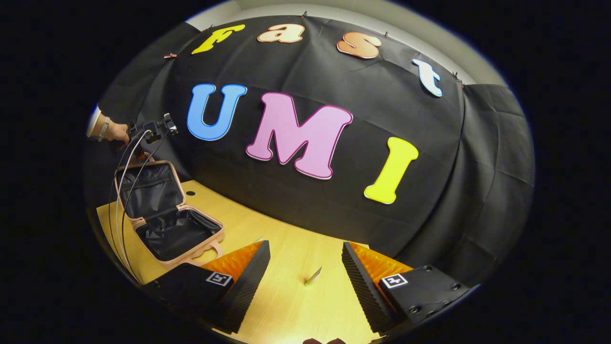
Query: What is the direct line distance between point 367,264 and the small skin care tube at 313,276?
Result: Roughly 0.367 m.
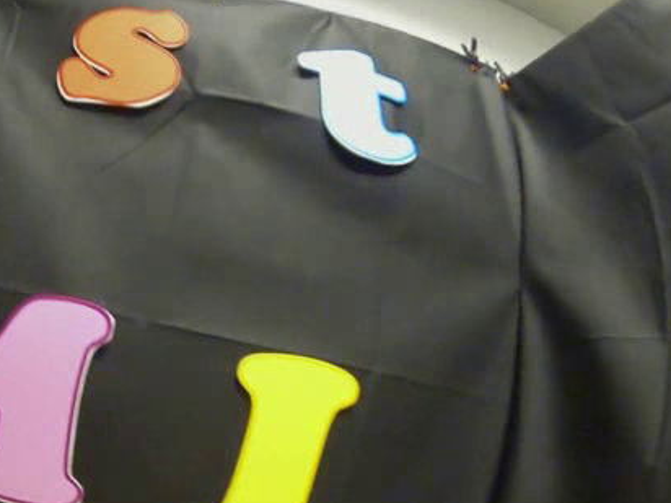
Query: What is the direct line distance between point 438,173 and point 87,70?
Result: Roughly 0.567 m.
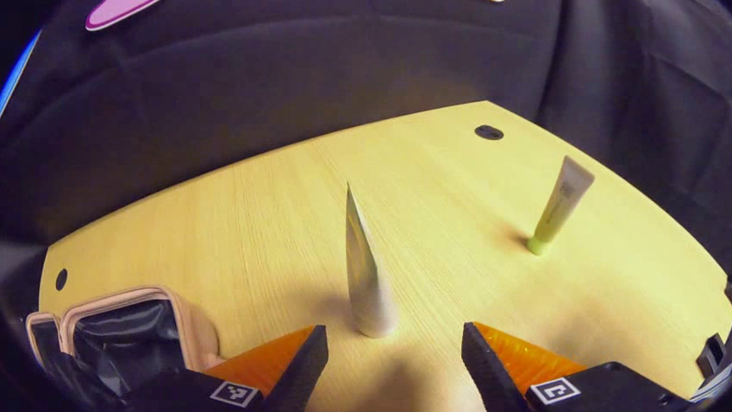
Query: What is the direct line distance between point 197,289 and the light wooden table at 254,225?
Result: Roughly 0.115 m.
